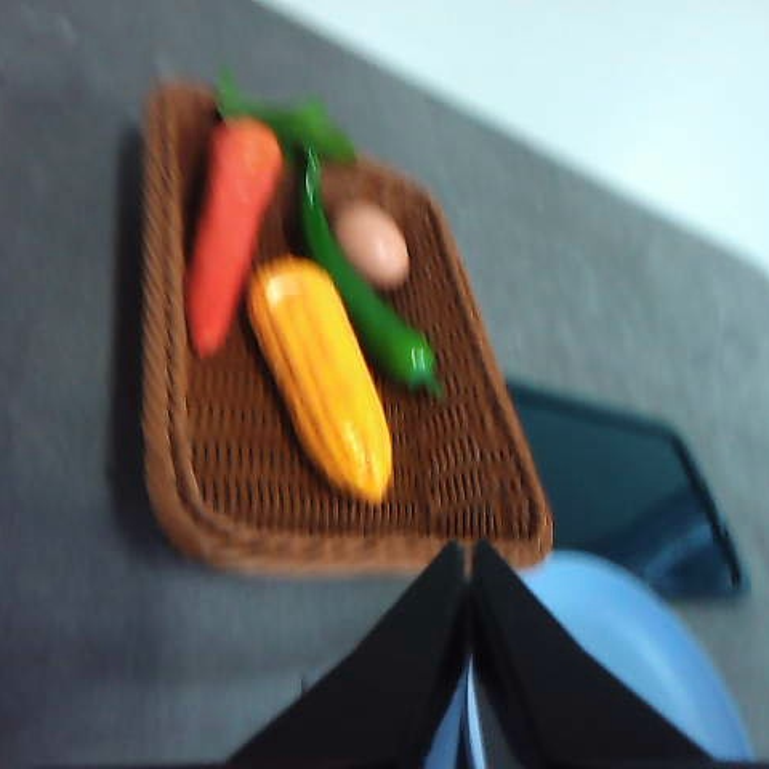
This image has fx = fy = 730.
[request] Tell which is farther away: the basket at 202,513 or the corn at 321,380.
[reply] The corn
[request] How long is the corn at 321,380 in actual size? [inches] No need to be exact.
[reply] 5 inches
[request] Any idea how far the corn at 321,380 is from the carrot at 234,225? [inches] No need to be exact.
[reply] 4 inches
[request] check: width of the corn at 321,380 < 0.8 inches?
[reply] No
